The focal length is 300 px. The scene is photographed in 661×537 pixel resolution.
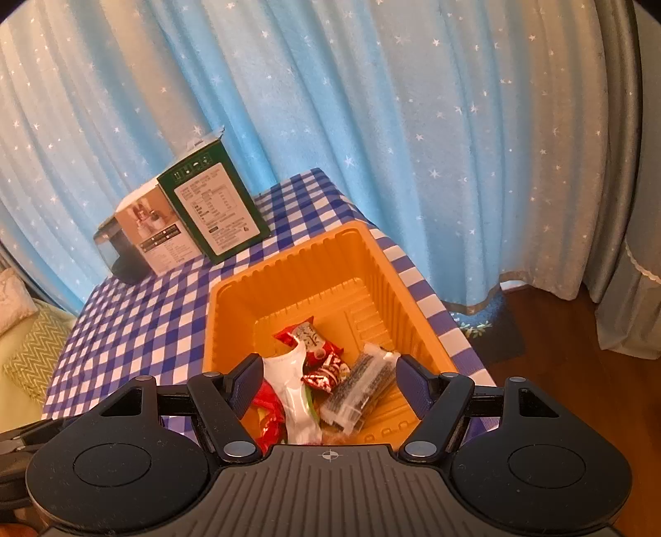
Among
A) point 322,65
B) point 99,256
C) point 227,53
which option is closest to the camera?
point 227,53

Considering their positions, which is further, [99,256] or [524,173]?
[99,256]

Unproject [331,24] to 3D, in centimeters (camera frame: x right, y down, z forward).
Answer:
(0.4, -60.6, 52.7)

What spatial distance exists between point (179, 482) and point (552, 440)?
79 mm

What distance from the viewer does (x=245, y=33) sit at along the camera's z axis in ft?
1.655

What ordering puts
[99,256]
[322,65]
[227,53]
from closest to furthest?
[227,53]
[322,65]
[99,256]

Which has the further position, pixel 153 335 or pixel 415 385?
pixel 153 335

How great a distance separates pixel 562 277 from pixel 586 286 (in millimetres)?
156

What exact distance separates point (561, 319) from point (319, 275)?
1.117 m

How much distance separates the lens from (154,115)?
59.0 centimetres

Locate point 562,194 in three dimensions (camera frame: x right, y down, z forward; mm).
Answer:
(765, -302, 772)

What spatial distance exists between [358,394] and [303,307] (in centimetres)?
16.3

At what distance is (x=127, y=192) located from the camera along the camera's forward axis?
801 millimetres

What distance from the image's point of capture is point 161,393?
8.0 cm

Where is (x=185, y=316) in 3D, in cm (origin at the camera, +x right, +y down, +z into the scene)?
(-24.1, 5.0, 47.7)

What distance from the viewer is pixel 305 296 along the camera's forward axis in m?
0.403

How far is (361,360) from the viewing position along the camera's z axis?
28.8cm

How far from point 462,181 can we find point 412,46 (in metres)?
0.388

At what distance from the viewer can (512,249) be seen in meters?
1.012

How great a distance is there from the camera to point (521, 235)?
0.966 meters

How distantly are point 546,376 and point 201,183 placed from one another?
117.8 cm

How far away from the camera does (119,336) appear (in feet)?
1.674

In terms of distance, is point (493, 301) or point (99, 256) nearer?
point (99, 256)
